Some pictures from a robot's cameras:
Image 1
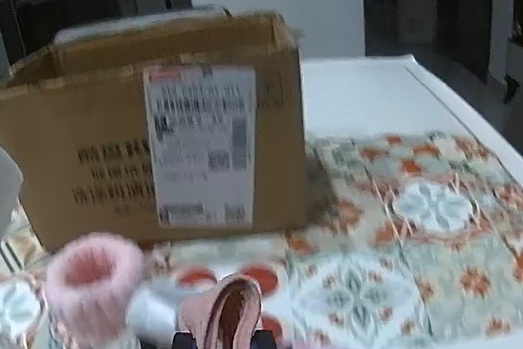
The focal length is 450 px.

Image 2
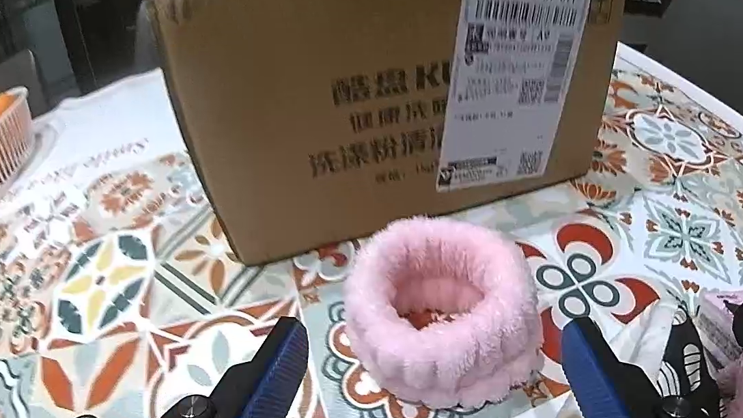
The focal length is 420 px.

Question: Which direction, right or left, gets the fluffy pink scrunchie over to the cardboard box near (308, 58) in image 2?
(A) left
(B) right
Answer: A

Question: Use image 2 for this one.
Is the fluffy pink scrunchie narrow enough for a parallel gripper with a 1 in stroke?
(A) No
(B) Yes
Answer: A

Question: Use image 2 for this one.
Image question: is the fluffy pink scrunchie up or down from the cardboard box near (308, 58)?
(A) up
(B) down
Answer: B

